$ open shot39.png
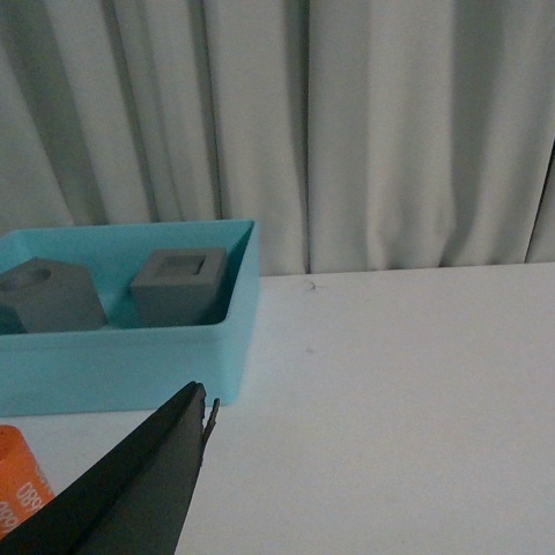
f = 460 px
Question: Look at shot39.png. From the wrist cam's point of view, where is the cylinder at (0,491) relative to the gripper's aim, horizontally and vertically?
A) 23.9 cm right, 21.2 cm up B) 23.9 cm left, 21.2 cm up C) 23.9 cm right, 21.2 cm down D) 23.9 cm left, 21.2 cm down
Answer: D

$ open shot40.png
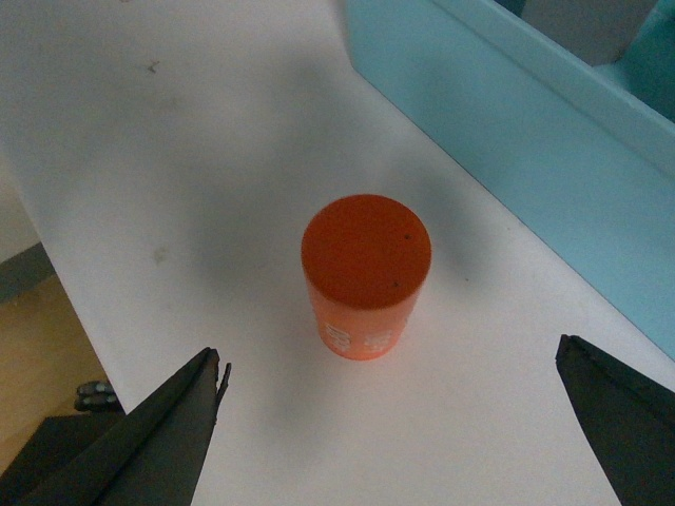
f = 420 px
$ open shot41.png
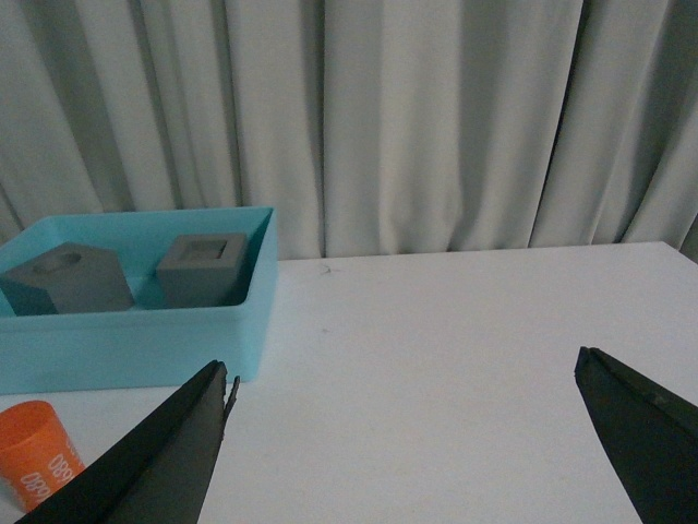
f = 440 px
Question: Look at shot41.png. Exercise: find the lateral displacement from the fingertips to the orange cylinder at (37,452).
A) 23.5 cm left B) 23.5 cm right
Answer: A

